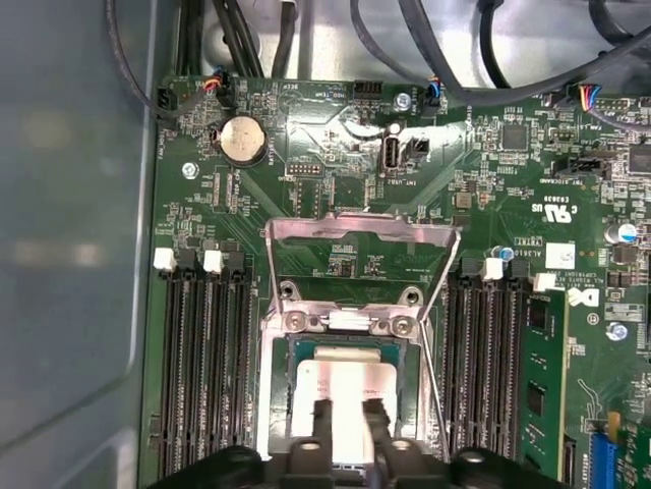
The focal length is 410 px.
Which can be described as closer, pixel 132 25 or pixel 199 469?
pixel 199 469

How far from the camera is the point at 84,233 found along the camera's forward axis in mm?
137

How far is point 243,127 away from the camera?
0.177m

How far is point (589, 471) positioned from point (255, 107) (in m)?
0.221

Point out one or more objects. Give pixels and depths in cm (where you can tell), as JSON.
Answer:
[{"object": "cpu", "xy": [347, 385], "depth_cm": 17.1}, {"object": "motherboard socket", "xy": [276, 406], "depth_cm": 17.8}, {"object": "metal load plate", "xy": [358, 229]}]

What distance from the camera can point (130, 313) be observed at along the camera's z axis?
0.562ft

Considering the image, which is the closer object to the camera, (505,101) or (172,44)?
(505,101)

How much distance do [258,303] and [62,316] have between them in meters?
0.076

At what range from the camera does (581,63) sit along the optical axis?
196 mm

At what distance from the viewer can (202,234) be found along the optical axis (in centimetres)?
18.2

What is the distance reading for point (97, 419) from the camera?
5.86 inches

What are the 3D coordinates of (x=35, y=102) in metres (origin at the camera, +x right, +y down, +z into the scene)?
(-0.080, -0.041, 0.111)

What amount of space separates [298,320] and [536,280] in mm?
99

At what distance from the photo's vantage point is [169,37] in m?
0.191

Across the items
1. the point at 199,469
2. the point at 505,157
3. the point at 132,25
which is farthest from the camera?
the point at 505,157

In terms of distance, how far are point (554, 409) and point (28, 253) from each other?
183mm

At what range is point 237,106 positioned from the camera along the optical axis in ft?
0.600

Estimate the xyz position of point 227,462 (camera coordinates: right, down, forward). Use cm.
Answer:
(-2.3, 5.2, 9.8)
